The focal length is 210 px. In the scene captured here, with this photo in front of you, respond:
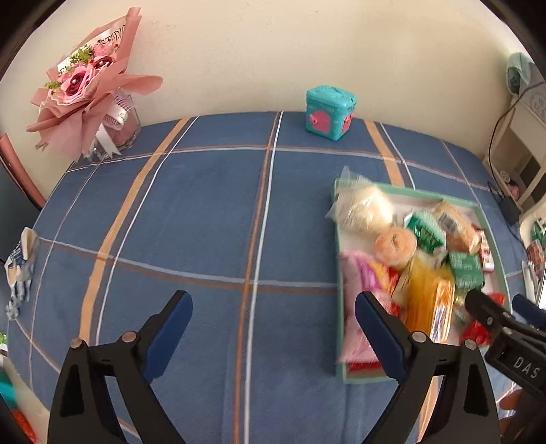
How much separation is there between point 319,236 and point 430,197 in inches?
7.73

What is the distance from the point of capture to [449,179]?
0.312 metres

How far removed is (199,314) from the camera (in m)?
0.196

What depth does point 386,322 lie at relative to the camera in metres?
0.073

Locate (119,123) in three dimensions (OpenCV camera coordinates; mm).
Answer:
(-294, -195, 294)

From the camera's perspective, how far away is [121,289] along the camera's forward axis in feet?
0.681

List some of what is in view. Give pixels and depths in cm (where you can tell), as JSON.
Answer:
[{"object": "pink flower bouquet", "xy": [88, 85]}, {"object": "blue checked tablecloth", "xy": [204, 211], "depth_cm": 27.2}, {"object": "teal toy box", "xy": [331, 112], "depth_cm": 31.7}, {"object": "tray", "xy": [492, 235]}]

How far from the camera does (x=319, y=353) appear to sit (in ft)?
0.563

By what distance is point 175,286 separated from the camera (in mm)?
214

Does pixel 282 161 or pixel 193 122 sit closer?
pixel 282 161

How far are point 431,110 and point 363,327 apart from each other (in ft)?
1.928

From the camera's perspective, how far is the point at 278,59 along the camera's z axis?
368 millimetres

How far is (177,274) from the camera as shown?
22.2cm

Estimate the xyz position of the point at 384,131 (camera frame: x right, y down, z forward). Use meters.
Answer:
(0.251, -0.209, 0.397)

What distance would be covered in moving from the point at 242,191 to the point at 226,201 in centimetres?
2.7

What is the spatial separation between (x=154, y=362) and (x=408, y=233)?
240 mm

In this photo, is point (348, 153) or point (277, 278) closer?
point (277, 278)

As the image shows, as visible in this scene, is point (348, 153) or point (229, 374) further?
point (348, 153)
